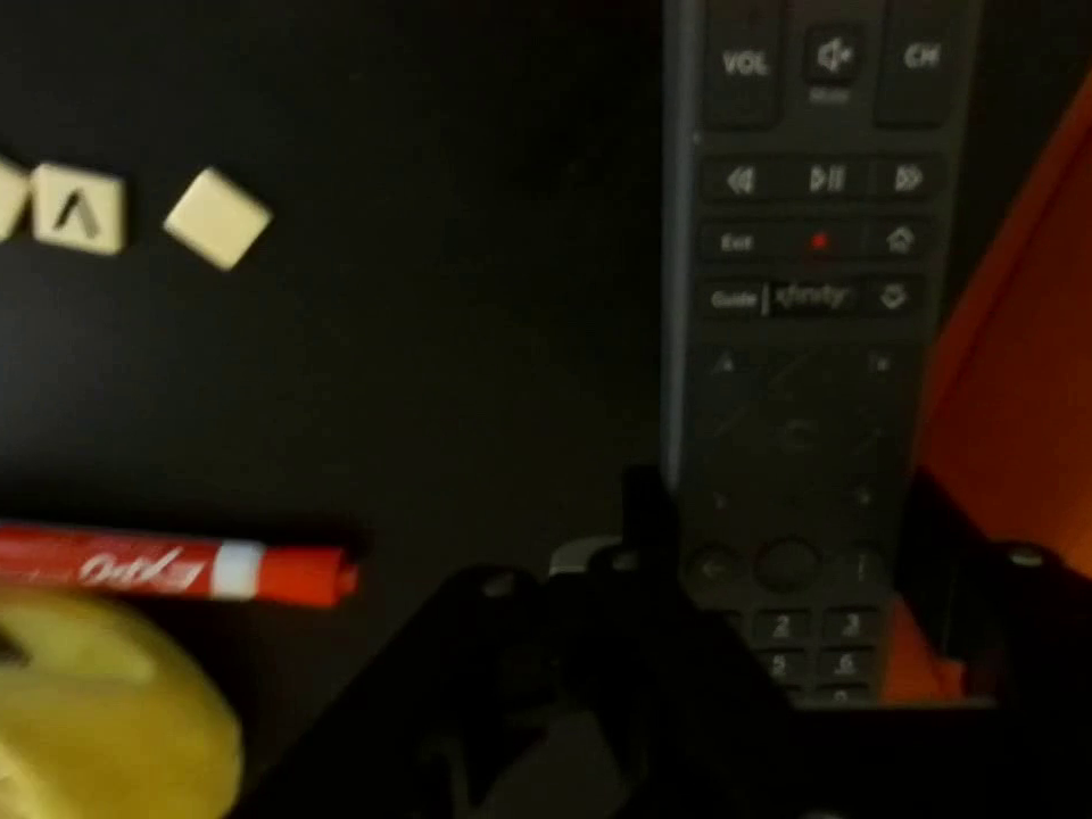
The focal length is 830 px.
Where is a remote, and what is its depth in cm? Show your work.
Position in the image: (809, 354)
Opposite edges: (664, 322), (925, 357)
Apparent size = sqrt((925 - 664)**2 + (357 - 322)**2) = 263 px
Real size ~ 4.5 cm
Depth = focal length * real size / apparent size = 830 * 4.5 / 263 = 14.2 cm
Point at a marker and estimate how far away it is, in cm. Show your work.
Position in the image: (167, 570)
Opposite edges: (130, 593), (135, 533)
Apparent size = sqrt((135 - 130)**2 + (593 - 533)**2) = 60 px
Real size ~ 1.9 cm
Depth = focal length * real size / apparent size = 830 * 1.9 / 60 = 26.3 cm
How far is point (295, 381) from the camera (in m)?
0.248
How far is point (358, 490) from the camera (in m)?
0.270
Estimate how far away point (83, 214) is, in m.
0.215
